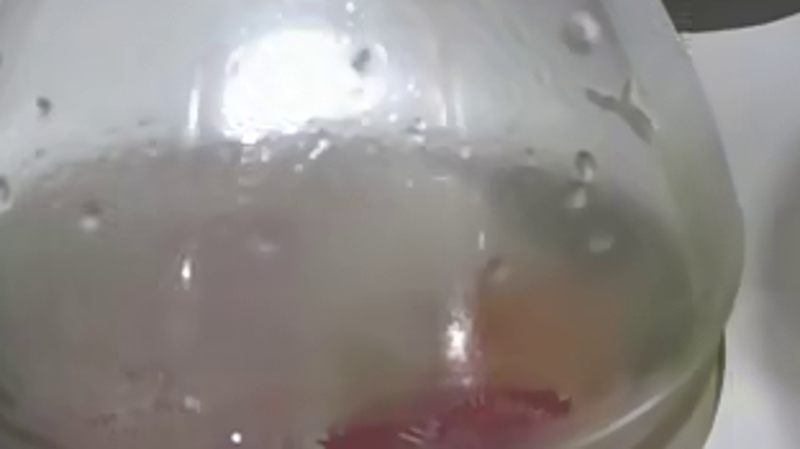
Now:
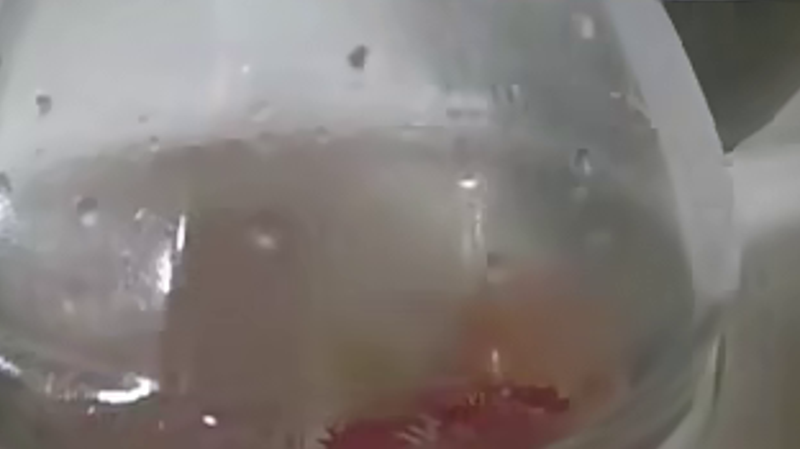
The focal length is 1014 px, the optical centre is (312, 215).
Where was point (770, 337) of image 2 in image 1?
out of view
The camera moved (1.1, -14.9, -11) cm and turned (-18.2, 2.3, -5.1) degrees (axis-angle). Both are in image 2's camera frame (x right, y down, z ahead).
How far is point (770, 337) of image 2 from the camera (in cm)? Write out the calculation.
Match in image 1: out of view, so can't triangulate
Depth by eye: about 41.6 cm
